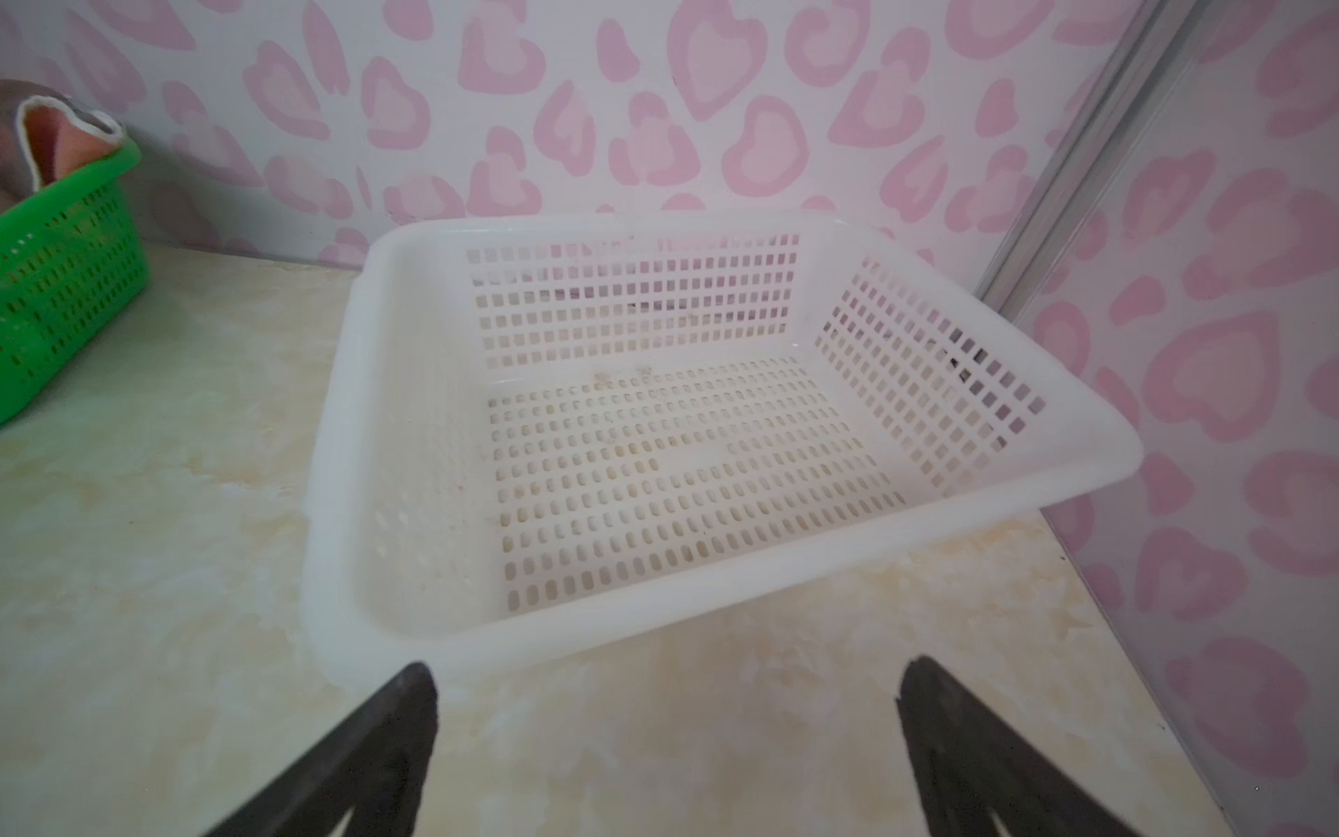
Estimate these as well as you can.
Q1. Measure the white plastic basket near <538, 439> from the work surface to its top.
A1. 10.7 cm

